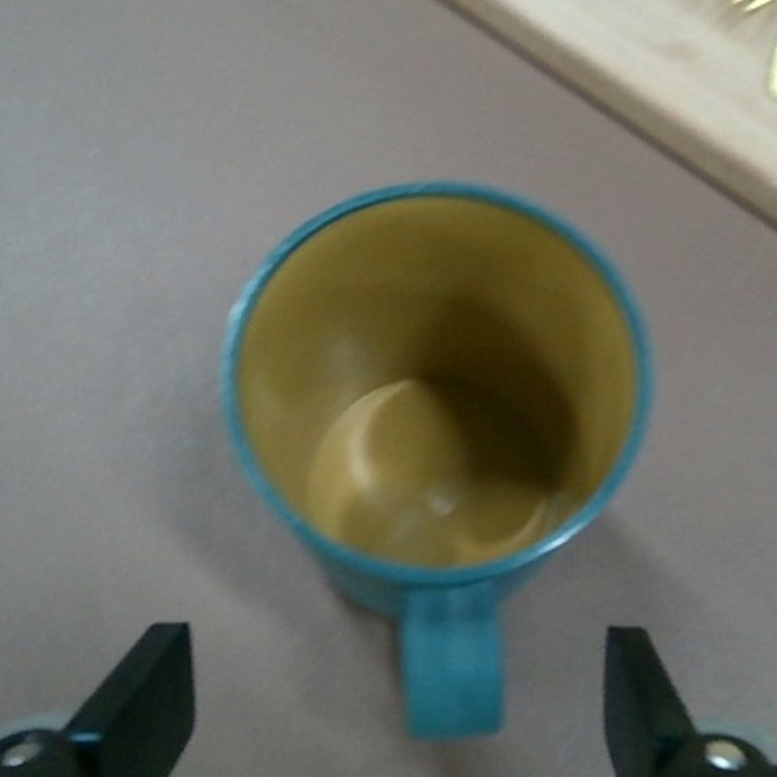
The remaining forward travel before the fingers are even with the cup at 435,358 is 8.5 centimeters.
As shown by the wrist cam, the gripper reaches the cup at 435,358 in aim by moving up.
In the left-right direction, the cup at 435,358 is displaced from the claw by 0.6 centimeters to the right.
